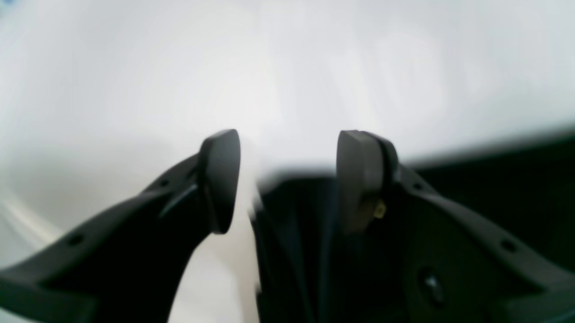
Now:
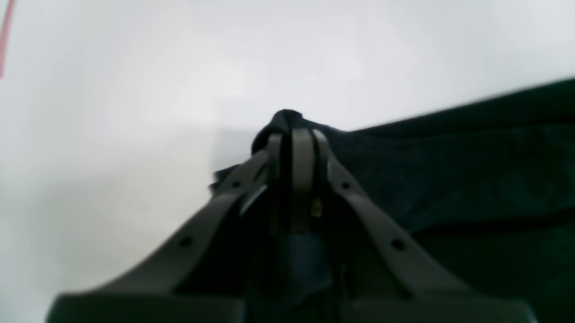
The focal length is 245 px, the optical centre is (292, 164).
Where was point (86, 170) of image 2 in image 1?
[205, 13]
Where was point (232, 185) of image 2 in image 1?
on the gripper
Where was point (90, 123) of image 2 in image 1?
out of view
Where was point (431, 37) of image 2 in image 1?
out of view
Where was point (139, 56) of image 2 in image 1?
out of view
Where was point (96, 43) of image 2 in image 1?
out of view
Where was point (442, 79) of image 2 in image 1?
out of view
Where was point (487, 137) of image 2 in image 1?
out of view
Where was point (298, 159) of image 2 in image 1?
moved
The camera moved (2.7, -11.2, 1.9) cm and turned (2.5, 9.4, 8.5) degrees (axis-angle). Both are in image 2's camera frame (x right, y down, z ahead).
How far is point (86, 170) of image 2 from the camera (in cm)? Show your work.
Same point in image 1: (205, 13)
Lens distortion: small
Corrected for the turn = (205, 13) rotated by (-2.5, -9.4, -8.5) degrees = (137, 34)
Disparity in y = 34 - 170 = -136 px
Pixels from centre = 34 - 164 = -130 px
Depth = (focal length * move down - pixels from centre * move ahead) / disparity = (245 * (-11.2) - (-130) * 1.9) / (-136) = (-2744 - (-247)) / (-136) = -2497 / (-136) = 18.4 cm
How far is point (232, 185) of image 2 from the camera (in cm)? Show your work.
Same point in image 1: it moves with the camera, so can't triangulate
Depth by eye ~ 8.9 cm
